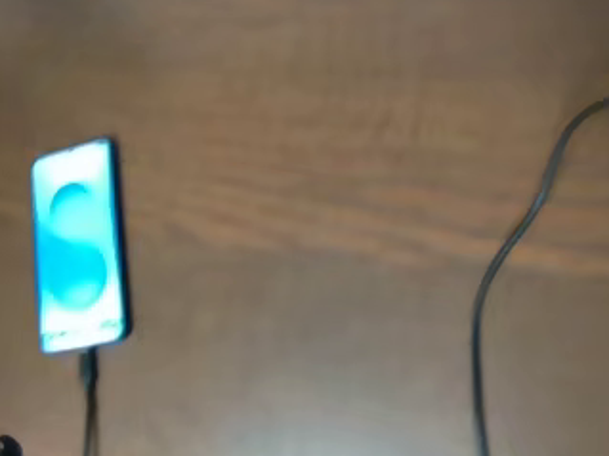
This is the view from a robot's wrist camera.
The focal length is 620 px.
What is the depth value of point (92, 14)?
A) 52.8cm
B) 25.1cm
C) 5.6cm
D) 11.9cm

A

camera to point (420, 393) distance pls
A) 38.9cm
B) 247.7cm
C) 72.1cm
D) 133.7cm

A

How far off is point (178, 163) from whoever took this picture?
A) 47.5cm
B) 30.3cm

A

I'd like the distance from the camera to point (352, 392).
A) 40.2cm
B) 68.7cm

A

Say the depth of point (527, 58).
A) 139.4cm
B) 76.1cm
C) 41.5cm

C

